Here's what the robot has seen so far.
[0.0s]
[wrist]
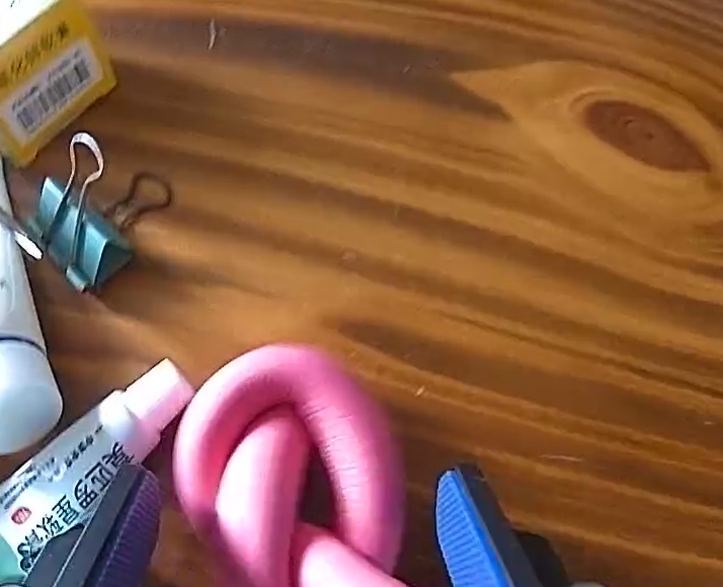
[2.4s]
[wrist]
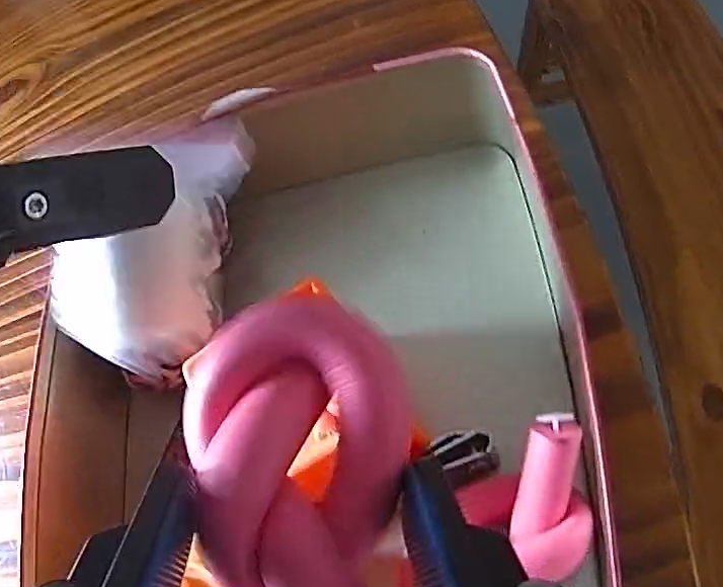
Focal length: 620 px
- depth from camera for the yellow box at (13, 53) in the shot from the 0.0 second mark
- The camera is 14.6 cm from the yellow box at (13, 53) in the shot from the 0.0 second mark.
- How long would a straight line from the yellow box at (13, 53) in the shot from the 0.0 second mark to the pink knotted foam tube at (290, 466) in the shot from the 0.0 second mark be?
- I'd say 13.5 cm.
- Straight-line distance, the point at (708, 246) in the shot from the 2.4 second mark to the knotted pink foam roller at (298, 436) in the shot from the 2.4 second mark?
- Best guess: 51.9 cm.
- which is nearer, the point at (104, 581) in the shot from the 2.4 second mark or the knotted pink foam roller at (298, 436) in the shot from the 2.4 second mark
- Going with the point at (104, 581) in the shot from the 2.4 second mark.
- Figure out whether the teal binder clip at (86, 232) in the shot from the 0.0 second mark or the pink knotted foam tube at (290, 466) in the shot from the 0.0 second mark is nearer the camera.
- The pink knotted foam tube, by the look of it.
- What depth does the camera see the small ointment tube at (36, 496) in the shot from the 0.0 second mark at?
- That's 11.7 cm.
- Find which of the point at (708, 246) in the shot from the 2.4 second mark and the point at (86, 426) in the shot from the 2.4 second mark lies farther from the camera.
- Looks like the point at (708, 246) in the shot from the 2.4 second mark.
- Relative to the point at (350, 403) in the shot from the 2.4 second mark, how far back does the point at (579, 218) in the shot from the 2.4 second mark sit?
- Estimated 11.7 cm.
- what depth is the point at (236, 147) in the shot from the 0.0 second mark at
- Around 17.6 cm.
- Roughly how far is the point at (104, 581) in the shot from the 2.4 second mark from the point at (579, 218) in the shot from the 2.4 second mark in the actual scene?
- They're about 20.7 cm apart.
